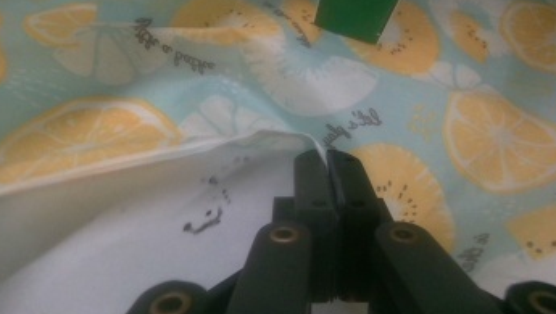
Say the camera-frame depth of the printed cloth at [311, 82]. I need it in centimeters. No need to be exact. 13cm
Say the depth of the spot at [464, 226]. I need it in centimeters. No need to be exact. 11cm
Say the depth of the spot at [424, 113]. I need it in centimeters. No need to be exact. 13cm
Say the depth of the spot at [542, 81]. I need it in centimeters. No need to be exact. 15cm
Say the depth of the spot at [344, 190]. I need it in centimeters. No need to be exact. 8cm
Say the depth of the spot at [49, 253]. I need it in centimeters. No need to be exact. 8cm
